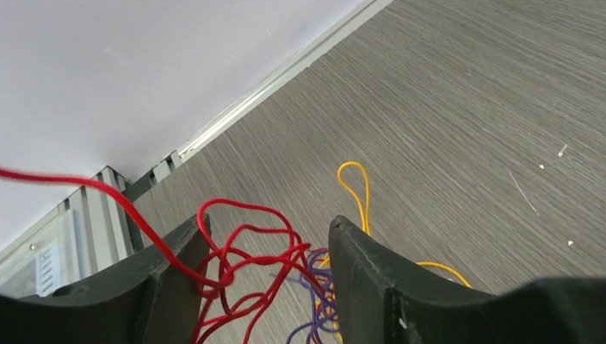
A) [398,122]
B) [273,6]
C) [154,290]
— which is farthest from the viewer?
[273,6]

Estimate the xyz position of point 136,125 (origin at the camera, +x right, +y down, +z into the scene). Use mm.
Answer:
(-217, -61, 469)

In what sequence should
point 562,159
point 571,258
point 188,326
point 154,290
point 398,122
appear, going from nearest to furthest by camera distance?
point 154,290 < point 188,326 < point 571,258 < point 562,159 < point 398,122

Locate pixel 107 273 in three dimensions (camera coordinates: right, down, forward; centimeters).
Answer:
(-4.6, 2.4, 8.4)

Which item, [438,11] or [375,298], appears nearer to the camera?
[375,298]

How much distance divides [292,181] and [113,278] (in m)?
0.27

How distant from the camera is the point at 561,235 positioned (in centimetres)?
24.2

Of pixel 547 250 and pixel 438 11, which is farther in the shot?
pixel 438 11

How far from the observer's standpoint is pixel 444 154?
0.989ft

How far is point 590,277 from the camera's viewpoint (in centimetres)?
22.6

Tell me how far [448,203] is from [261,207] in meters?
0.16

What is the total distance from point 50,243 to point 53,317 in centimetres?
49.6

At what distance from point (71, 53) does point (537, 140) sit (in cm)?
44.3

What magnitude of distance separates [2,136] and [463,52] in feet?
1.62

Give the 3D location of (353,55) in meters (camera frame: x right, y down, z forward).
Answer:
(0.053, -0.124, 0.404)

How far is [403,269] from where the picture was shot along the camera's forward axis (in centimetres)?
9.1

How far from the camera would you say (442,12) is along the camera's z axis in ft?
1.26

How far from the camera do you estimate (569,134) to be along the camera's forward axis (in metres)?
0.27

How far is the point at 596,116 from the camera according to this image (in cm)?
27.2

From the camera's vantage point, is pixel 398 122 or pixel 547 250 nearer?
pixel 547 250

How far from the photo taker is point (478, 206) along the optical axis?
0.27 meters

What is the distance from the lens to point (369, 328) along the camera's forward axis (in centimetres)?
8.9

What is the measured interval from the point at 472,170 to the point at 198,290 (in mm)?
232
